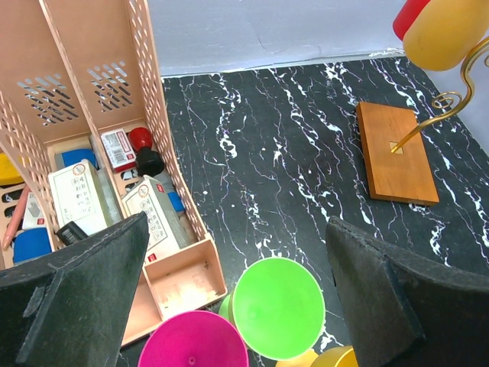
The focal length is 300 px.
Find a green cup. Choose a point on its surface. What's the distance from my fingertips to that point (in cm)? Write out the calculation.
Where the fingertips would meet: at (235, 223), depth ~ 14.9 cm
Green cup: at (276, 309), depth ~ 31.7 cm
Forward = object depth - fingertip depth = 31.7 - 14.9 = 16.8 cm
Right of the fingertips ~ 4.1 cm
Down from the fingertips ~ 11.2 cm
Distance = sqrt(forward**2 + right**2 + down**2) = sqrt(16.8**2 + 4.1**2 + 11.2**2) = 20.6 cm
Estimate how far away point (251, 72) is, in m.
0.624
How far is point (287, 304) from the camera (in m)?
0.301
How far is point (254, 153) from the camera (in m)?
0.529
